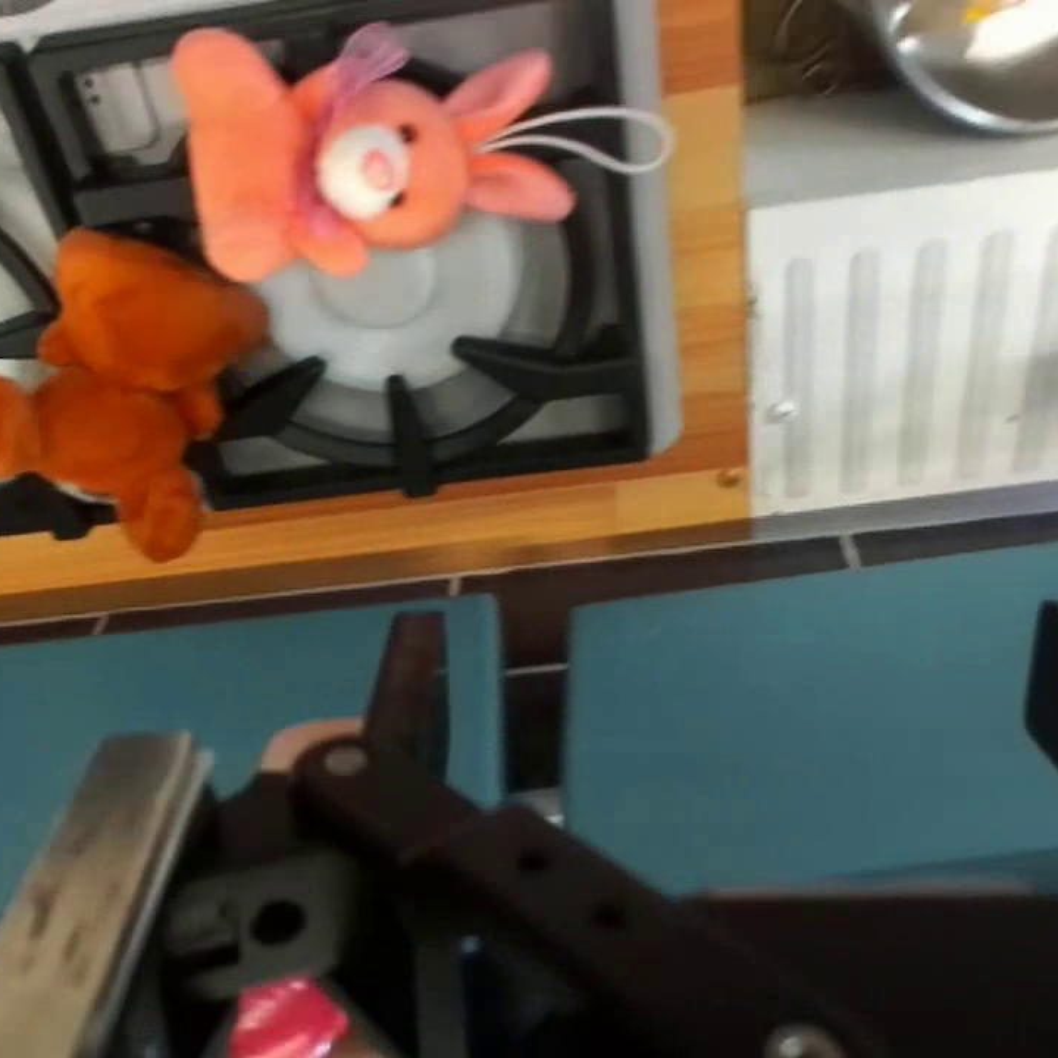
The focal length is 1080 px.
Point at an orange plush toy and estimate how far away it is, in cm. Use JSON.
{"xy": [128, 368], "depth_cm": 27.6}
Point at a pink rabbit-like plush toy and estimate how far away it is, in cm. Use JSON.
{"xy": [376, 162], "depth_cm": 22.8}
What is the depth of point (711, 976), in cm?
7.7
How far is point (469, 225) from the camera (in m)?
0.28
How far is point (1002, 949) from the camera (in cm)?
8.6
